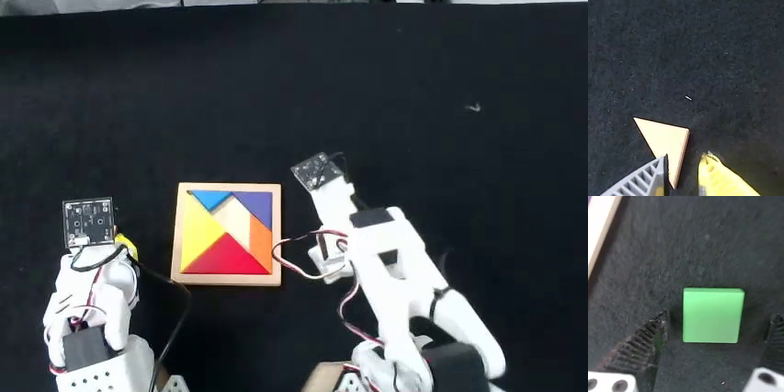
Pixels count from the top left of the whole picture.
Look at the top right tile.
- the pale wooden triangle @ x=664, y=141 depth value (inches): 6.3
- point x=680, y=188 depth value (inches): 6.1
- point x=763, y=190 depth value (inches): 5.9
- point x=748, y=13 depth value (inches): 7.8
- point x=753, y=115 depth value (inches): 6.6
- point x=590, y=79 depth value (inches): 7.7
